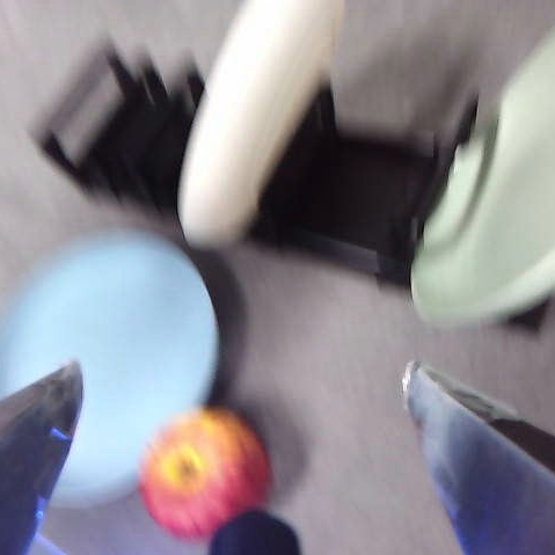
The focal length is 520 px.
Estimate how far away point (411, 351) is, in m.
0.34
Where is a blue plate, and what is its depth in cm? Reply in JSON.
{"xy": [104, 348], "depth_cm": 41.0}
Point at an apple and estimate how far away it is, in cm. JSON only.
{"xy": [205, 468], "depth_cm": 27.6}
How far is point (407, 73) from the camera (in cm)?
43.5
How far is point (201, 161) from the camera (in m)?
0.26
